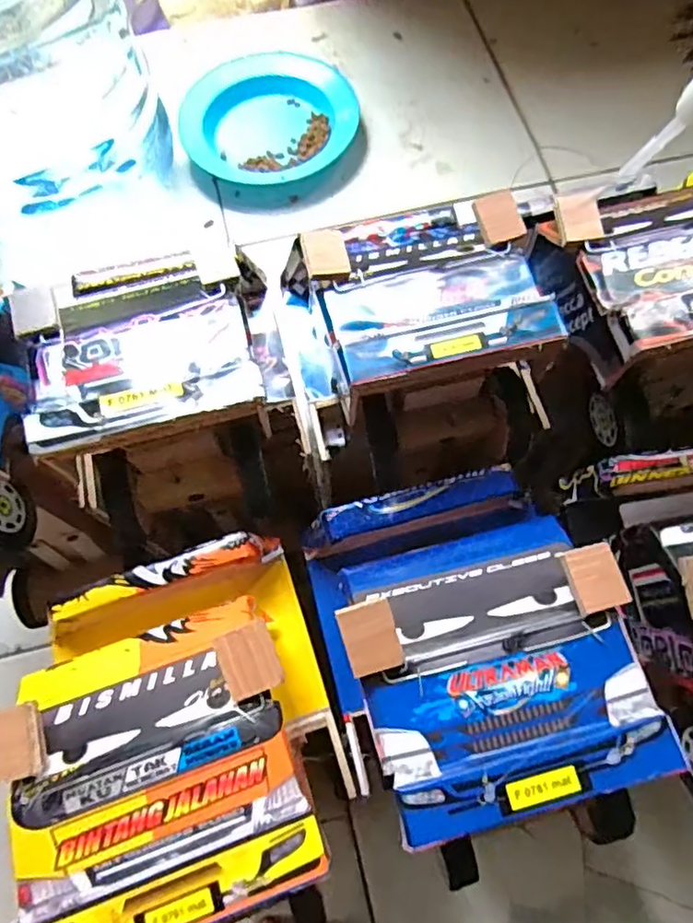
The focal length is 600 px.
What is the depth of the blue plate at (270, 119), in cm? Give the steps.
Edges: (177, 119), (361, 119)
True size ≈ 23.0 cm
Apparent size = 361 − 177 = 184 px
Depth = focal length × true size / apparent size = 600 × 23.0 / 184 = 75.0 cm
